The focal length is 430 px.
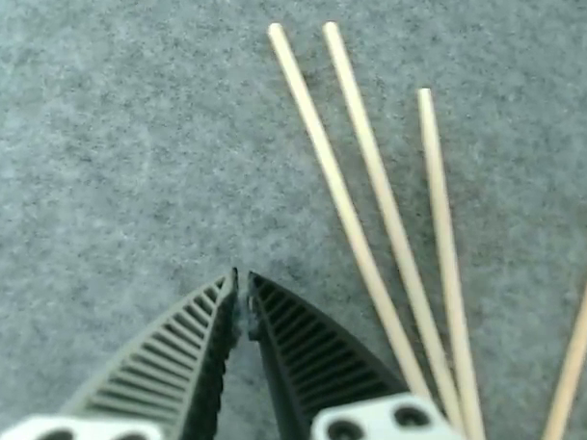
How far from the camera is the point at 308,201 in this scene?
0.17 m

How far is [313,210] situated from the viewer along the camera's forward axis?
0.17m

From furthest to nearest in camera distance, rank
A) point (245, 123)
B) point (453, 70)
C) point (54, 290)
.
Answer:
1. point (453, 70)
2. point (245, 123)
3. point (54, 290)

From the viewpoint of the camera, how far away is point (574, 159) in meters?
0.19

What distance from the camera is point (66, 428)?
0.07 m

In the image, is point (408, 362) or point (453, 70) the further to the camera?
point (453, 70)

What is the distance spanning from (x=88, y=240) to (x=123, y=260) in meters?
0.01

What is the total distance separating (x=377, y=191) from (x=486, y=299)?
59 millimetres

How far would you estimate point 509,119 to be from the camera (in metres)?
0.19

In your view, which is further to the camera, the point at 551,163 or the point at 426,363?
the point at 551,163

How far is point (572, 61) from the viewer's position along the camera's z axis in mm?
202

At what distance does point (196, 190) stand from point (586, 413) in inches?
6.70

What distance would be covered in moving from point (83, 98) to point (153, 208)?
0.05m

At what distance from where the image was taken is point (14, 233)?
0.15 meters

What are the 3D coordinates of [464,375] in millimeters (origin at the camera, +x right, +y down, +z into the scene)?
(61, 56, 157)

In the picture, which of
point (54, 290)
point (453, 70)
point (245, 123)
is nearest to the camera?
point (54, 290)

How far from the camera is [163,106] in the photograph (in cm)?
16.6

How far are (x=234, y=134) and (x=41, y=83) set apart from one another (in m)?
0.07

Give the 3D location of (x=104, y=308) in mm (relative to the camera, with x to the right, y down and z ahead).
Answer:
(-63, 30, 146)

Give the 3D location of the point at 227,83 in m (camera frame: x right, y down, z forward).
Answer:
(-0.026, -0.054, 0.172)

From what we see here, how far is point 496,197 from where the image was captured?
18.0 cm

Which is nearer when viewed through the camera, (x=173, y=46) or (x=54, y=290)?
(x=54, y=290)
